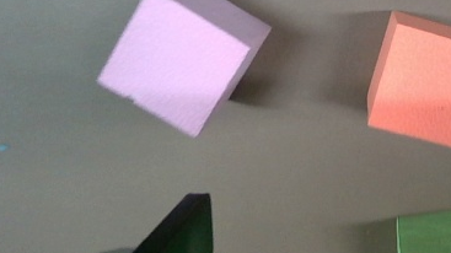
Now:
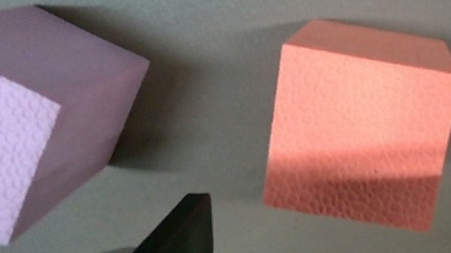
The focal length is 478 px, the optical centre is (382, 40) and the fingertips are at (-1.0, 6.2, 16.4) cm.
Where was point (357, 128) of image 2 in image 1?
[435, 80]
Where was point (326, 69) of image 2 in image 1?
[421, 41]
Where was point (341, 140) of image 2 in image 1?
[423, 87]
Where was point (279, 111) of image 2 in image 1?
[388, 65]
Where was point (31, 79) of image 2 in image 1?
[228, 29]
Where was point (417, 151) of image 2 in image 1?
out of view
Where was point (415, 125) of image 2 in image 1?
out of view
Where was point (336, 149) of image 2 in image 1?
[419, 92]
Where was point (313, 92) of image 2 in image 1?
[412, 55]
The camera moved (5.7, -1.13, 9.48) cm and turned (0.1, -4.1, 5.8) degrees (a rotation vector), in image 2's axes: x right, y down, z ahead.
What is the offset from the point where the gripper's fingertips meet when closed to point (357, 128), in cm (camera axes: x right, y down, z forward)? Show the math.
Match in image 1: (435, 80)
Lens distortion: small
Without the rotation = (435, 80) rotated by (-0.1, 4.1, -5.8) degrees = (474, 74)
Shift in x = 474 - 357 = 117 px
Pixels from centre = 474 - 382 = 92 px
Depth = (focal length * move right - pixels from centre * move ahead) / shift = (478 * 5.7 - 92 * 9.48) / 117 = (2724.6 - 872.16) / 117 = 1852.44 / 117 = 15.8 cm
Right of the camera = (x - centre x) * depth / focal length = (357 - 382) * 15.8 / 478 = -0.8 cm
Down from the camera = (y - centre y) * depth / focal length = (128 - 40) * 15.8 / 478 = 2.9 cm
Offset = (right, down, depth) - fingertips = (-0.8, 2.9, 15.8) - (-1.0, 6.2, 16.4) = (0.2, -3.3, -0.6) cm
Would closing now pinch that exact spot? no
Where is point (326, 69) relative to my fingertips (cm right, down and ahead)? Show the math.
Match in image 1: (421, 41)
Lens distortion: small
Without the rotation = (421, 41) rotated by (-0.1, 4.1, -5.8) degrees = (456, 36)
Shift in x = 456 - 326 = 130 px
Pixels from centre = 456 - 382 = 74 px
Depth = (focal length * move right - pixels from centre * move ahead) / shift = (478 * 5.7 - 74 * 9.48) / 130 = (2724.6 - 701.52) / 130 = 2023.08 / 130 = 15.6 cm
Right of the camera = (x - centre x) * depth / focal length = (326 - 382) * 15.6 / 478 = -1.8 cm
Down from the camera = (y - centre y) * depth / focal length = (69 - 40) * 15.6 / 478 = 0.9 cm
Offset = (right, down, depth) - fingertips = (-1.8, 0.9, 15.6) - (-1.0, 6.2, 16.4) = (-0.8, -5.3, -0.8) cm
Would closing now pinch that exact spot? no
